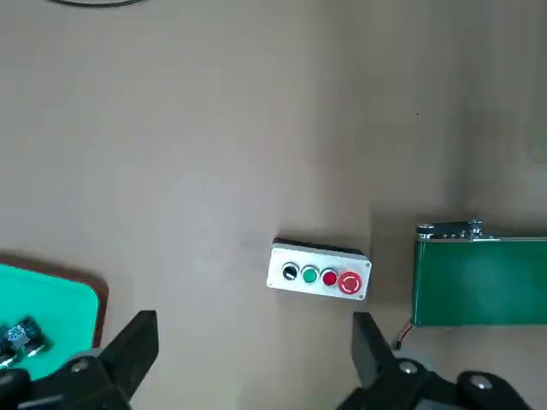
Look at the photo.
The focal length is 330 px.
By how much, and which way, is the round red button near (x=350, y=282) off to the side of the gripper (cm)?
Something like 12.6 cm right.
Compute the lateral displacement of the control box near (x=308, y=268) from the center of the fingertips. (in cm)
5.8 cm right, roughly.
Please report the distance between the lens and the round red button near (x=350, y=282). (in cm)
That's 54.0 cm.
